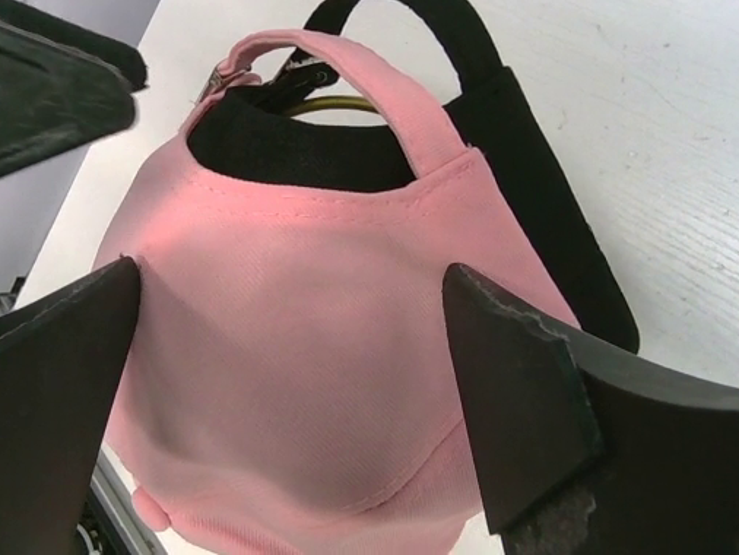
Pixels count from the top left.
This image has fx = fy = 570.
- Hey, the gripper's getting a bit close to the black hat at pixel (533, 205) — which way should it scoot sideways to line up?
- right
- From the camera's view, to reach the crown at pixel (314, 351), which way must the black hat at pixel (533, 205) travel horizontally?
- left
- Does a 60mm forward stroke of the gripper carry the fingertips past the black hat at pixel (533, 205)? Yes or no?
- yes
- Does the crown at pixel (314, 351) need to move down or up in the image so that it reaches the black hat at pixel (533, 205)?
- up
